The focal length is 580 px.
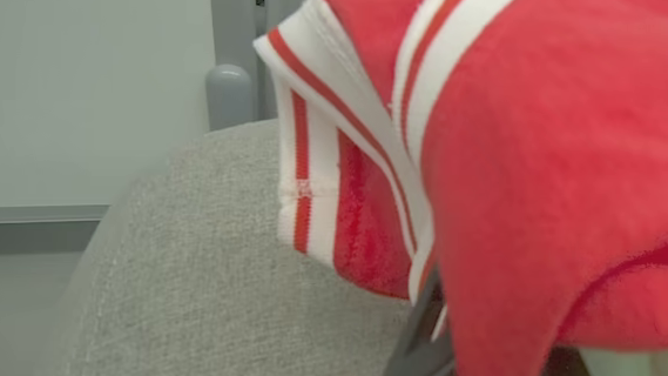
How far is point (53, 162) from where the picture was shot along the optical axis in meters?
0.588

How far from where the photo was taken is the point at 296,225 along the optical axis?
0.148m

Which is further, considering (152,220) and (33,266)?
(33,266)

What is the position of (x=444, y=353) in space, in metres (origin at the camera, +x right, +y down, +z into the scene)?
(0.015, 0.022, 0.076)

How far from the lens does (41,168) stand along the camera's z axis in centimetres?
59.2

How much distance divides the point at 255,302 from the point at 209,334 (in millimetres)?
16

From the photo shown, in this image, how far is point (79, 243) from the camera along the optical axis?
26.63 inches

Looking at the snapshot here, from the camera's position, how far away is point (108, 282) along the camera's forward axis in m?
0.224

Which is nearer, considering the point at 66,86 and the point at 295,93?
the point at 295,93

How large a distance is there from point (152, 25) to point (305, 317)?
0.400 m

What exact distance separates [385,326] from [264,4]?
408mm

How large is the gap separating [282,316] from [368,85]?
9.1 cm

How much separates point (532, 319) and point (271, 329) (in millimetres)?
125

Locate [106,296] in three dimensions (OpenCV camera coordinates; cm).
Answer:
(-7.7, 3.8, 21.7)

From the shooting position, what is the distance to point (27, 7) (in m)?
0.502

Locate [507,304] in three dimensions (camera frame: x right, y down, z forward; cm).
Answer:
(2.2, 1.5, 7.1)

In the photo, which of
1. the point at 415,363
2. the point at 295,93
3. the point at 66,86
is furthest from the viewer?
the point at 66,86

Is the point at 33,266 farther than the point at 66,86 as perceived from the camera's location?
Yes

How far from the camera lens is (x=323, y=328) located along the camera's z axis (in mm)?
179

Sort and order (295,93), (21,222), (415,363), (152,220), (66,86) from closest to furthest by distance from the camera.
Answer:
(415,363) → (295,93) → (152,220) → (66,86) → (21,222)

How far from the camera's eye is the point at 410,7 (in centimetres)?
11.4

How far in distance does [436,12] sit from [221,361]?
12.1 cm

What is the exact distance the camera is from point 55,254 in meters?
0.668
